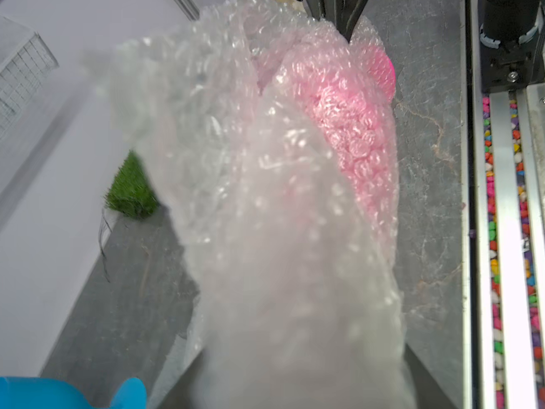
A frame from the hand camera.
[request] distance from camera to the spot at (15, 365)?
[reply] 60.8 centimeters
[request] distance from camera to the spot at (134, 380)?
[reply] 45.4 centimeters
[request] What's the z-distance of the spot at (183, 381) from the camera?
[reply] 7.1 centimeters
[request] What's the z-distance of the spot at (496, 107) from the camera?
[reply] 33.9 centimeters
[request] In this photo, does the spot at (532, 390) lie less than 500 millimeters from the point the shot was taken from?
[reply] yes
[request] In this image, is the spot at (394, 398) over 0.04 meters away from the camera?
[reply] yes
